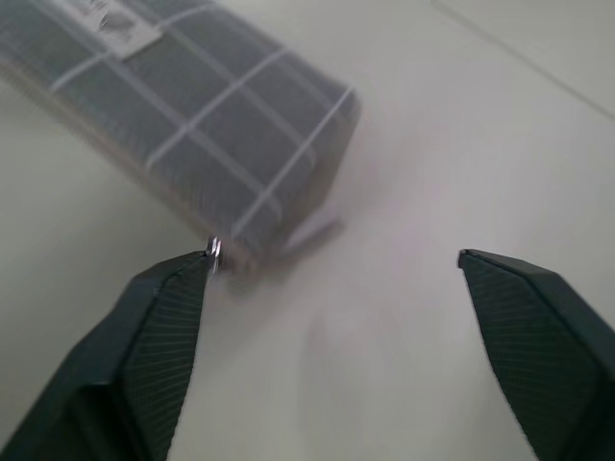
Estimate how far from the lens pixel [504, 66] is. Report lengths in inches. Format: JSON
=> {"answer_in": 9.4}
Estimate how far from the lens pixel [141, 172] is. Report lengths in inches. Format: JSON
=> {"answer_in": 5.3}
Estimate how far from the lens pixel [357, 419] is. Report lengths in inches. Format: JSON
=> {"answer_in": 5.7}
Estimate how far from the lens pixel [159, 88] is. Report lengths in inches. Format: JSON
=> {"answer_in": 5.8}
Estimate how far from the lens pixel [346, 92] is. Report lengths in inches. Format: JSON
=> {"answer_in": 7.8}
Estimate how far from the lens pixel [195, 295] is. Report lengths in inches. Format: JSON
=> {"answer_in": 3.5}
